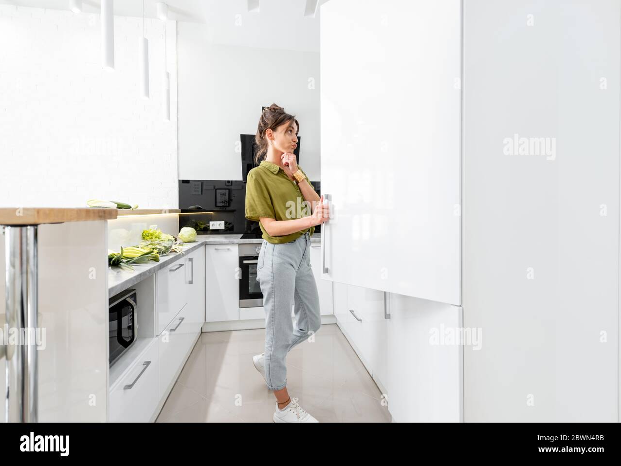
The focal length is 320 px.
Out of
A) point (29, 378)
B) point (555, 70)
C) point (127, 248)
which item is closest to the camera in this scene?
point (29, 378)

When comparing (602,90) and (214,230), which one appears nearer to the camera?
(602,90)

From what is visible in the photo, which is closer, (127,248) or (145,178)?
(127,248)

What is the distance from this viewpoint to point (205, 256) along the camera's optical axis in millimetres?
2940

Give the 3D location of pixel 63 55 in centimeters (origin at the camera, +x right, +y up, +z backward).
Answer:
(-253, 181, -324)

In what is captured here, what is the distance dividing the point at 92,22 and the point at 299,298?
12.2 feet

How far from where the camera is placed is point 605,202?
111 centimetres

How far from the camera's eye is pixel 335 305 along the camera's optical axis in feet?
10.1

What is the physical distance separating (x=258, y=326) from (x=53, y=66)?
3.37m

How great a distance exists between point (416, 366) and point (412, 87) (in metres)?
1.04

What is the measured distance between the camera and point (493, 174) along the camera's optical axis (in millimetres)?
1026

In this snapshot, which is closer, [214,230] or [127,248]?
[127,248]

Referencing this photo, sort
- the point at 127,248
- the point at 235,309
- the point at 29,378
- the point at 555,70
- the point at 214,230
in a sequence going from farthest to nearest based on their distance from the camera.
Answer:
the point at 214,230 > the point at 235,309 > the point at 127,248 > the point at 555,70 > the point at 29,378

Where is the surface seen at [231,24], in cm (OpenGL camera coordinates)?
(-76, 200, -304)

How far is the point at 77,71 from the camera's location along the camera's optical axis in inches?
128

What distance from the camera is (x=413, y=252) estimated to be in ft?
3.64

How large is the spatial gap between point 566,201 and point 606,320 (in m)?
0.46

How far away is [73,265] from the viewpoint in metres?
0.91

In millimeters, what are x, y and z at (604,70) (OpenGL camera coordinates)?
(1024, 565, -1095)

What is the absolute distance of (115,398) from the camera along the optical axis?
1104 mm

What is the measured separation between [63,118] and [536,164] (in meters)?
4.08

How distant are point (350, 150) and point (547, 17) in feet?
2.54

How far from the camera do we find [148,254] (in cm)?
164
